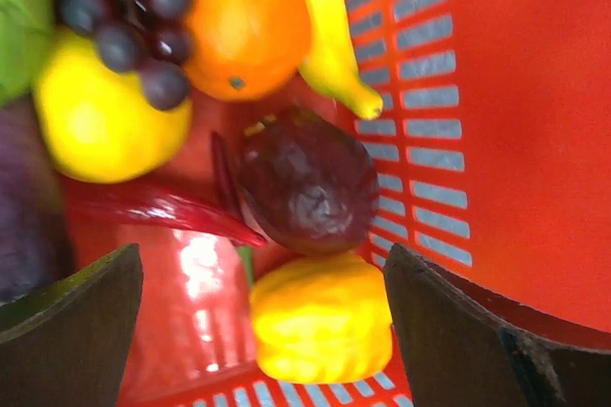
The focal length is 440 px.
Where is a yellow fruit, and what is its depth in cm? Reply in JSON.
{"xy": [113, 137], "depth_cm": 19.5}
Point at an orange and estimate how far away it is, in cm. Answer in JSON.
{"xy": [247, 18], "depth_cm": 21.0}
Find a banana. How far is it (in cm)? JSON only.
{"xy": [328, 68], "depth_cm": 24.5}
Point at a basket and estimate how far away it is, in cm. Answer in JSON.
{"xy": [528, 56], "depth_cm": 15.8}
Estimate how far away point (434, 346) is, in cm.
10.4
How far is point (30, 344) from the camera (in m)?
0.08
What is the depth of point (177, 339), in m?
0.29
